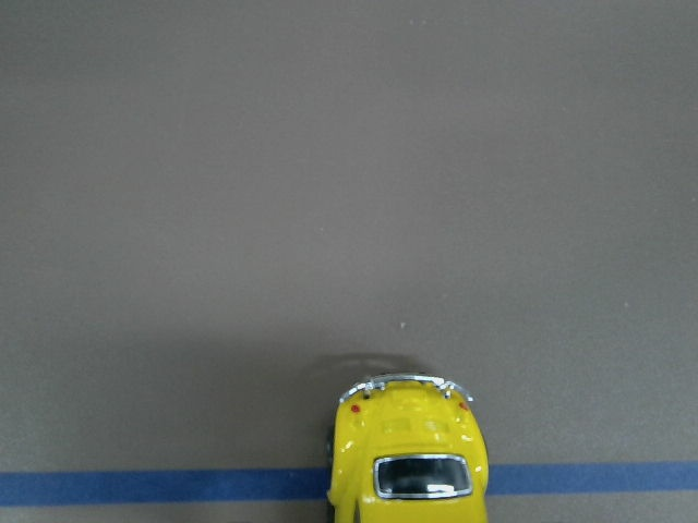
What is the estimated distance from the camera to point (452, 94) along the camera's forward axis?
0.573ft

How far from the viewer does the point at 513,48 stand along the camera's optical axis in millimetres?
178

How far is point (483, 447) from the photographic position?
0.146 metres

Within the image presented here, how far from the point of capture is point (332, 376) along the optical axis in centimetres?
16.5

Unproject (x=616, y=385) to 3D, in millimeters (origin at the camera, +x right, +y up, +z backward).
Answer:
(93, -44, -174)

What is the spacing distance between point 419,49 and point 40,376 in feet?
0.537

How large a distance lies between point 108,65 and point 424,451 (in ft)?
0.506

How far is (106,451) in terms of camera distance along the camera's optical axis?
0.157 meters

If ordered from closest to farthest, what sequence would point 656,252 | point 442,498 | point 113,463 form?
point 442,498 < point 113,463 < point 656,252

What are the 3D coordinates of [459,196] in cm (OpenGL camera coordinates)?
(3.8, 2.2, -17.3)

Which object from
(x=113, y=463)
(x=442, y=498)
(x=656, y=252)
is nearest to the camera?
(x=442, y=498)

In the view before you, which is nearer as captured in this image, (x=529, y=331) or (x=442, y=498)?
(x=442, y=498)

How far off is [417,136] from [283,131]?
1.79 inches

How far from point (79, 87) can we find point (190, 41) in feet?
0.127

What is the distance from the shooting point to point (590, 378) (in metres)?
0.174

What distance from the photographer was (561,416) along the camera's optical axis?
17.2 centimetres

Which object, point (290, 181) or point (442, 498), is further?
point (290, 181)

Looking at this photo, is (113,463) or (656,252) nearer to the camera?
(113,463)

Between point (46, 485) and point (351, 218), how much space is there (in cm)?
12.7

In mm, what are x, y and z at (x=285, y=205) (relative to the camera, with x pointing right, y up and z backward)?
(-21, 18, -167)

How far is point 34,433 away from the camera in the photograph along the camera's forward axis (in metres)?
0.155

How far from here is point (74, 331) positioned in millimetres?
158

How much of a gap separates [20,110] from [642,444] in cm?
23.6
